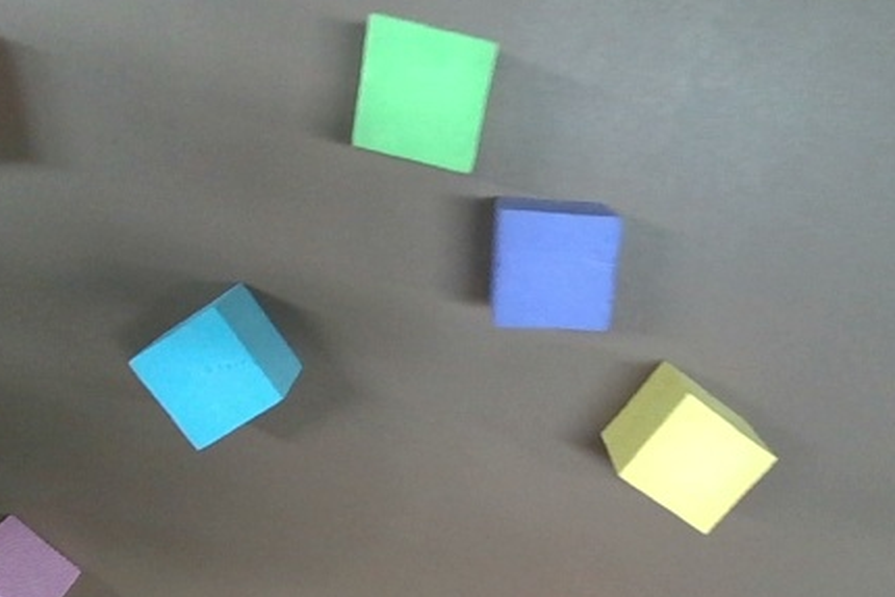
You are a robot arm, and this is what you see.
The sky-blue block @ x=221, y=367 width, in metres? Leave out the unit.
0.074
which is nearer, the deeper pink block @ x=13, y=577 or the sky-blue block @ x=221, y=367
sky-blue block
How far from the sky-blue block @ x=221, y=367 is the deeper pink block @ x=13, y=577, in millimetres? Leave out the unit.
202
